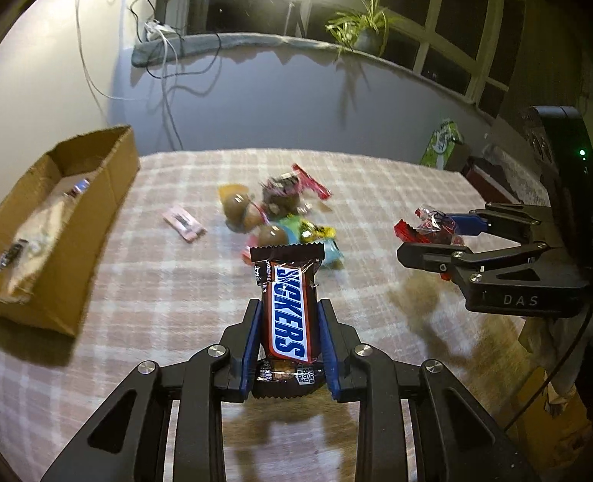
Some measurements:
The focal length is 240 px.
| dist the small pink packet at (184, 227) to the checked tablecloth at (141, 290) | 0.071 m |
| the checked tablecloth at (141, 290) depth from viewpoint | 0.153 m |
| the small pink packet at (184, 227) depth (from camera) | 0.200 m |
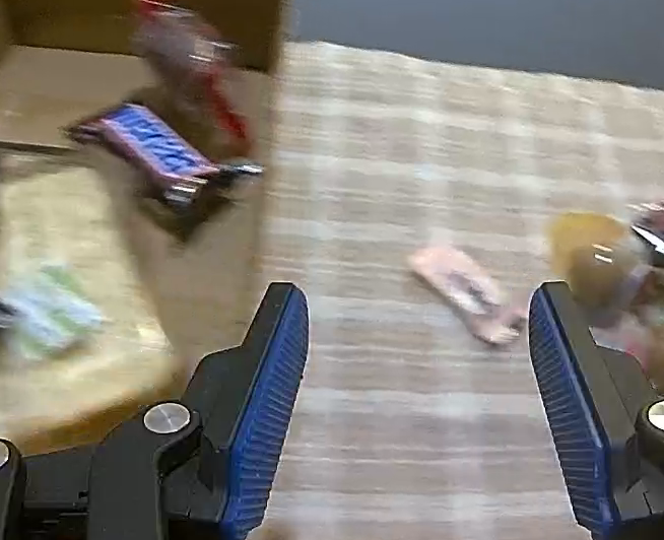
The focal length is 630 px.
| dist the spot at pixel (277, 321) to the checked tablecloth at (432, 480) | 0.120 m |
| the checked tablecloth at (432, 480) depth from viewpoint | 0.201 m |
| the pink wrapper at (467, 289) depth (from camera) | 0.244 m |
